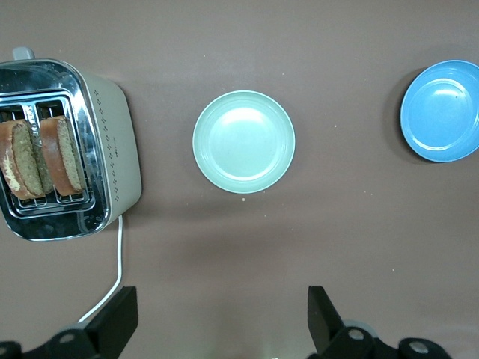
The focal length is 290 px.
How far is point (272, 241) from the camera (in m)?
0.627
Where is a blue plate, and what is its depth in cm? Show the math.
Pixel: (439, 108)
Edges: (439, 63), (439, 161)
Size in the image = 161 - 63 = 98 px
Physical size ≈ 19.3 cm
Distance from the camera = focal length × physical size / size in the image = 290 × 19.3 / 98 = 57.1 cm
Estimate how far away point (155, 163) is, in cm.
58.5
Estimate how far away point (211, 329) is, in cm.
65.8
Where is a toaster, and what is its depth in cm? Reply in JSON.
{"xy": [40, 89], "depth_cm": 37.8}
